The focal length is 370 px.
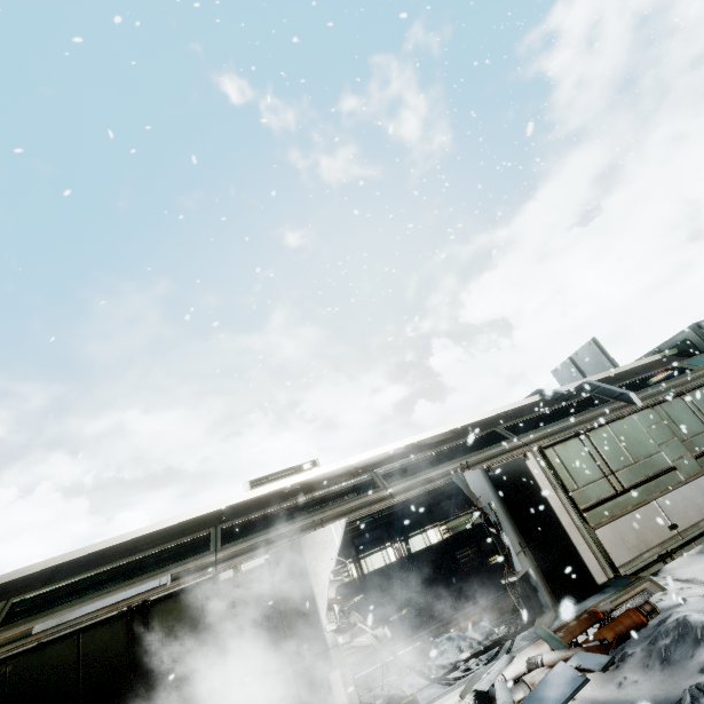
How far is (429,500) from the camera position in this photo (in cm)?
1456

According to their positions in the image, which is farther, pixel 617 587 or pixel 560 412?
pixel 560 412

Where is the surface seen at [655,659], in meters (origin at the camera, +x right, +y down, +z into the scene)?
(3.68, 3.75, 4.45)

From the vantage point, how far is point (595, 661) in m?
4.72

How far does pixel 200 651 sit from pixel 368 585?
943 cm

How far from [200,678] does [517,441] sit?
7.76 m

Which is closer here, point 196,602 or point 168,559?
point 196,602

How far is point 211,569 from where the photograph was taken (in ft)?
21.4

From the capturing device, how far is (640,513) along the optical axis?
7.88m

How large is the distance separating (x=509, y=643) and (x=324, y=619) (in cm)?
319

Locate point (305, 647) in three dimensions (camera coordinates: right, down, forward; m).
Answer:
(-0.73, 4.63, 5.69)

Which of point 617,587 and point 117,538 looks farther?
point 117,538

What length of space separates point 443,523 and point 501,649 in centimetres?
952

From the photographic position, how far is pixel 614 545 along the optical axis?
24.4ft

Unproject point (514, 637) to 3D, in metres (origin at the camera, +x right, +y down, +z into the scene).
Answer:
(2.64, 4.64, 5.94)

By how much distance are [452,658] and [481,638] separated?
76 cm

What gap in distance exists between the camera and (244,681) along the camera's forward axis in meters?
5.72

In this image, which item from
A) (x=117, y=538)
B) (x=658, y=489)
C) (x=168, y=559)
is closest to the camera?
(x=658, y=489)

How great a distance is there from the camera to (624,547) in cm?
744

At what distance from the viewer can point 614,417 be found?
9091 millimetres

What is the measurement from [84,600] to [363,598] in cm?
994

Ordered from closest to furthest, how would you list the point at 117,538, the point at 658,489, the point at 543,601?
1. the point at 543,601
2. the point at 658,489
3. the point at 117,538

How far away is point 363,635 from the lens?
37.2 ft
